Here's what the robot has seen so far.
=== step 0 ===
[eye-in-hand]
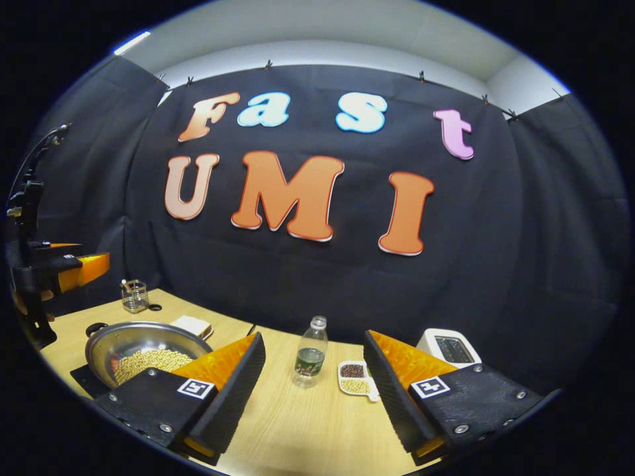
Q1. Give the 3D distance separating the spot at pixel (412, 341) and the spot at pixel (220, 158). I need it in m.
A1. about 1.069 m

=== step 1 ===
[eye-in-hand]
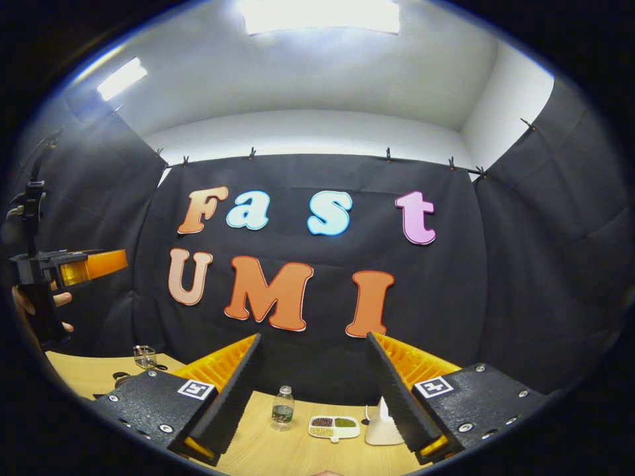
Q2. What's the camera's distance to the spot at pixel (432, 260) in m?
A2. about 0.779 m

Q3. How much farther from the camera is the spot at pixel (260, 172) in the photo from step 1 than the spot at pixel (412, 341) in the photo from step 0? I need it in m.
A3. 0.361 m

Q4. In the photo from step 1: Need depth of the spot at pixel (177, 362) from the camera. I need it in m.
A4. about 0.644 m

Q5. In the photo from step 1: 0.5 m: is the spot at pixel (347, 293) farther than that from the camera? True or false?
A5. true

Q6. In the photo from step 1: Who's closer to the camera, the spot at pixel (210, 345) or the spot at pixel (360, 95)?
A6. the spot at pixel (210, 345)

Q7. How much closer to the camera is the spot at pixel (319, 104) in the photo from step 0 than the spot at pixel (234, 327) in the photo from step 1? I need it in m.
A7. 0.111 m

